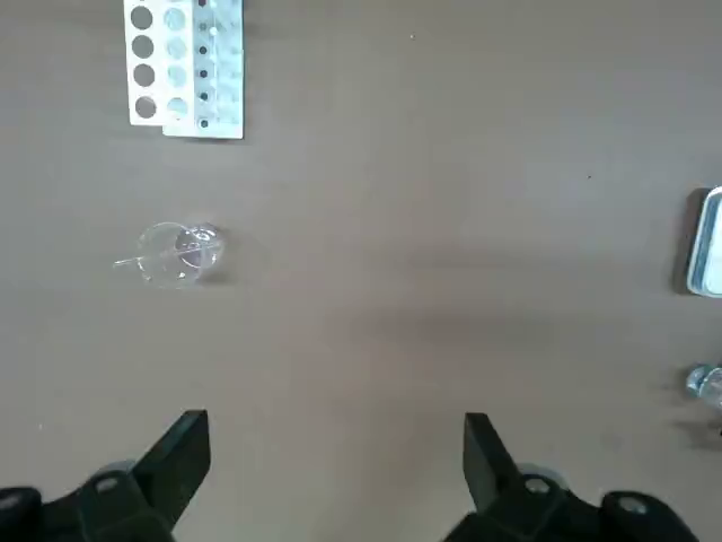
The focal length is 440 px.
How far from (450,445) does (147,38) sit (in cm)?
64.9

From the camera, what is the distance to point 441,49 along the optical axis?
0.560 m

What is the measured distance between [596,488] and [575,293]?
1.041 feet

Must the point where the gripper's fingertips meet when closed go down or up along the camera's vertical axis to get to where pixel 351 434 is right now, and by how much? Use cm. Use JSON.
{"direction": "down", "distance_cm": 18.1}

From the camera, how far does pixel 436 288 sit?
2.012 ft

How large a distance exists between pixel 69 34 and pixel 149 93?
18.8 centimetres

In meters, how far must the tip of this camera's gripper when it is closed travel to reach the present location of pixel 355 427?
0.517

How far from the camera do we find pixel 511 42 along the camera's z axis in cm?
56.1

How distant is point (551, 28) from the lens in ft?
1.836

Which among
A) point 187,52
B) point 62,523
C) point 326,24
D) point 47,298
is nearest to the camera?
point 62,523

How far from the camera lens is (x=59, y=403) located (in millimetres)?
623

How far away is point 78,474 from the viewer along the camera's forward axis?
2.109 feet

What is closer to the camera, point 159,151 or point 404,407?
point 159,151

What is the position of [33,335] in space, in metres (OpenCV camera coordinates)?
(-0.460, 0.082, 0.605)

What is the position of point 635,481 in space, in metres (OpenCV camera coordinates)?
(0.425, 0.319, 0.676)

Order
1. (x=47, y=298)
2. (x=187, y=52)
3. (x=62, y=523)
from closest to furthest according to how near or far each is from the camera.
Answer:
(x=62, y=523)
(x=187, y=52)
(x=47, y=298)

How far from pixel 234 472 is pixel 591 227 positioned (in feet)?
2.058

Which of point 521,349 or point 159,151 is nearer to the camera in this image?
point 159,151

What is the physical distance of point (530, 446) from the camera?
660mm

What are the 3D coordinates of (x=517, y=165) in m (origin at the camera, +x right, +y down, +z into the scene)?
(0.208, -0.151, 0.588)

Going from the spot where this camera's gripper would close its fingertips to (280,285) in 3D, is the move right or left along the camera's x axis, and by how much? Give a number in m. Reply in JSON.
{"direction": "left", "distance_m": 0.106}

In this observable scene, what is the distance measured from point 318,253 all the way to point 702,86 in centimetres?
55.8

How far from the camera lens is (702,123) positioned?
58.7cm

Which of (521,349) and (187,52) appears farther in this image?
(521,349)

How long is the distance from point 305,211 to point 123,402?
38.1cm

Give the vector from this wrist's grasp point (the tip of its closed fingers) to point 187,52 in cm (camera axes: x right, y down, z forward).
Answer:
(-17.8, -29.0, 30.6)

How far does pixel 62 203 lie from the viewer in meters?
0.576
